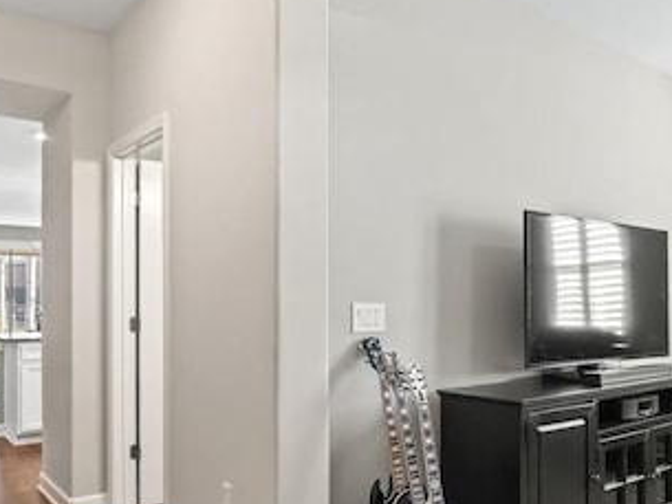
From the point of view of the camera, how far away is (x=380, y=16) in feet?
10.1

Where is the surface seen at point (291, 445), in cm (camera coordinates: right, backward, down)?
(-16, -240, 71)

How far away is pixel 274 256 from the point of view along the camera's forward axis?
7.93 ft

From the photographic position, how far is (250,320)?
2.54 m

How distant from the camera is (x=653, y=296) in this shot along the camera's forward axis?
384 cm

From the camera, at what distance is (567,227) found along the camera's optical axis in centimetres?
332

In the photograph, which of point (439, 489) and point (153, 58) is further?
point (153, 58)

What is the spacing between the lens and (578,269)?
336 centimetres

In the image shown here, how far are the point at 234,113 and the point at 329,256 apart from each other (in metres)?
0.69

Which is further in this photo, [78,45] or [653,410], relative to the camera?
[78,45]

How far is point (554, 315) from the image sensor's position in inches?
127

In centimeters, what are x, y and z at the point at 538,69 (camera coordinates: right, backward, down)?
(114, -374, -101)

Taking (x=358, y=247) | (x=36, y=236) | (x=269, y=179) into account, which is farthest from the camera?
(x=36, y=236)

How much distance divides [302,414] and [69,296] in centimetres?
209

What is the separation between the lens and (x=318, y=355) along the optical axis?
8.17 feet

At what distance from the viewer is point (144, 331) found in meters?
3.99

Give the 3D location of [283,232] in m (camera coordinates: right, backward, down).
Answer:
(-0.19, -2.42, -0.07)

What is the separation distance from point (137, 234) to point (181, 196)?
1.07 m

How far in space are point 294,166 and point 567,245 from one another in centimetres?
159

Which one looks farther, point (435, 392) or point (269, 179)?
point (435, 392)

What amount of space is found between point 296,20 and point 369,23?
2.14 feet

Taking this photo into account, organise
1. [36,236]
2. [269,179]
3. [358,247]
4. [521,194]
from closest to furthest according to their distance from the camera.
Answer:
[269,179]
[358,247]
[521,194]
[36,236]

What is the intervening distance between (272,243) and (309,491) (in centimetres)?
93
